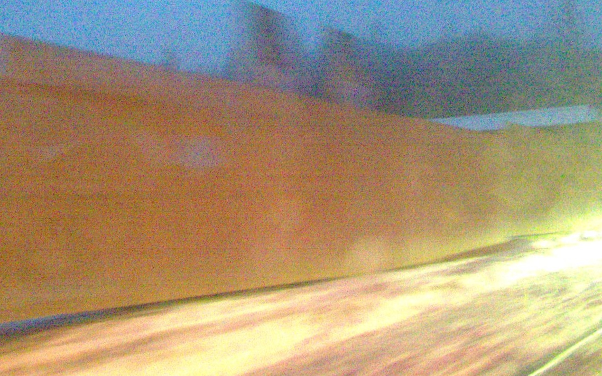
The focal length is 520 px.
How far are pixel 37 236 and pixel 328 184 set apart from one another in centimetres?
340

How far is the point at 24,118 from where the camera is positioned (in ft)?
11.7

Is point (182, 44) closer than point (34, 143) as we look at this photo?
No

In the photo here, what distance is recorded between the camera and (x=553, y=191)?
11518 millimetres

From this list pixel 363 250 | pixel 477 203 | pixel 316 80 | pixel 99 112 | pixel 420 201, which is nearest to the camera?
pixel 99 112

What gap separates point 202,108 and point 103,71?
1043mm

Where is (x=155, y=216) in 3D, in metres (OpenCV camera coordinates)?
(-1.26, 0.24, 4.40)

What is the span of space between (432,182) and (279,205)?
317 centimetres

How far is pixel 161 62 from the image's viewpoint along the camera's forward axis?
4.41 meters

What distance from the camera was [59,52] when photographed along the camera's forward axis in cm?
374

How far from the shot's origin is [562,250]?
31.2ft

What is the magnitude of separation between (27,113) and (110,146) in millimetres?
698

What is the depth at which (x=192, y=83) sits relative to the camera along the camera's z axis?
15.1ft

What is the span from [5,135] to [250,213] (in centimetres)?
247

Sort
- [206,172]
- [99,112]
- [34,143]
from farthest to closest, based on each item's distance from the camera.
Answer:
1. [206,172]
2. [99,112]
3. [34,143]

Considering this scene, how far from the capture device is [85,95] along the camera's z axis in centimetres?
391

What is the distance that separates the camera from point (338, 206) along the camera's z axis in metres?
6.29

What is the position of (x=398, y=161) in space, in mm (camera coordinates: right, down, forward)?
(1270, -337, 7258)

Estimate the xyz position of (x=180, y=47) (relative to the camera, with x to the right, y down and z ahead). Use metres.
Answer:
(-1.07, -1.20, 4.52)

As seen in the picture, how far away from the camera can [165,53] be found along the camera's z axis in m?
4.40

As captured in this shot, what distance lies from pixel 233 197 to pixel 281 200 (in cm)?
68

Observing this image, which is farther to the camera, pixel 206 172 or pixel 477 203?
pixel 477 203

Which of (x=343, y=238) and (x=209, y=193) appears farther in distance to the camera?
(x=343, y=238)
